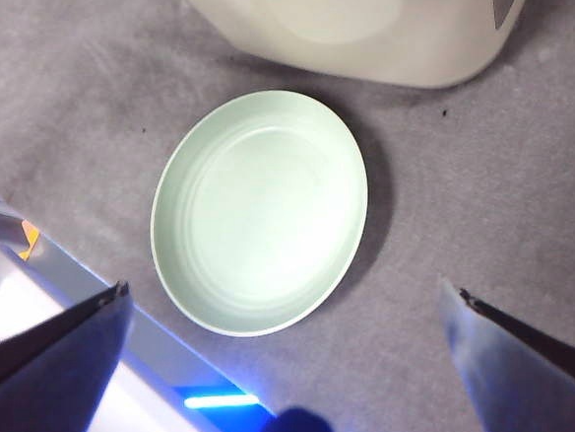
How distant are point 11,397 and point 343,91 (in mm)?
331

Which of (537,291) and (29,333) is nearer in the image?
(29,333)

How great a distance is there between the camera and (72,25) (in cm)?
56.7

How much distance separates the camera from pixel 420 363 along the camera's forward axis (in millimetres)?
295

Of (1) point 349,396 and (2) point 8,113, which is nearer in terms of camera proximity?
(1) point 349,396

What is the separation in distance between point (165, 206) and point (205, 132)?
7.6cm

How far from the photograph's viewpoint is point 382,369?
0.305 meters

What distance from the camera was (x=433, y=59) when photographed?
0.277 metres

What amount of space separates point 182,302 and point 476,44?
28.5 cm

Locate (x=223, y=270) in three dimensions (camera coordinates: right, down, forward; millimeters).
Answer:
(-55, 46, 377)

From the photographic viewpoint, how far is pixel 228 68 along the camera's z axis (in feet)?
1.416

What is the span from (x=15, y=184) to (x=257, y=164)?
0.343 m

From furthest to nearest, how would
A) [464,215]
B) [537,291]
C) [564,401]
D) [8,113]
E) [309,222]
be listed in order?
[8,113], [309,222], [464,215], [537,291], [564,401]

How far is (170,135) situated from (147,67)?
0.096 metres

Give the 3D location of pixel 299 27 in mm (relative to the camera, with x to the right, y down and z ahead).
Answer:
(8, -125, 293)

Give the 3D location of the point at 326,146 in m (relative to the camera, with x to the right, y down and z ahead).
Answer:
(0.031, -0.055, 0.351)

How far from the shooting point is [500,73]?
31.1 cm

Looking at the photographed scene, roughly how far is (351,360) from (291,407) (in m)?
0.059

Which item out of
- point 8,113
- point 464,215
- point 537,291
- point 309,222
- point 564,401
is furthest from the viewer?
point 8,113

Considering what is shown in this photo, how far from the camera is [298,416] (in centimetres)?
32.5

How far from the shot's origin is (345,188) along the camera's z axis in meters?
0.336

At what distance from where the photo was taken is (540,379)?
87 millimetres
